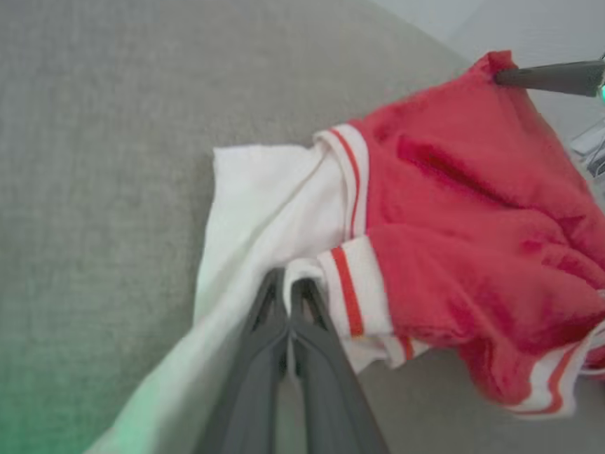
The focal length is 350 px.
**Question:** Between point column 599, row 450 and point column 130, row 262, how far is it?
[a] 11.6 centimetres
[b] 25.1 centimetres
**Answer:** [b]

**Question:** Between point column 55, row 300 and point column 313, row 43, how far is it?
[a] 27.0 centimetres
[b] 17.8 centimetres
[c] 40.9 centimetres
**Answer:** [b]

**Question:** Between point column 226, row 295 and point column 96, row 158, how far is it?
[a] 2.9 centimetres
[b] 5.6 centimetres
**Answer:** [b]

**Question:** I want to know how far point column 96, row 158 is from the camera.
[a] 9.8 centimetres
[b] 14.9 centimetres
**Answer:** [a]

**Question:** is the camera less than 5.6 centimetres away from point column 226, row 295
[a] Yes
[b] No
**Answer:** [b]

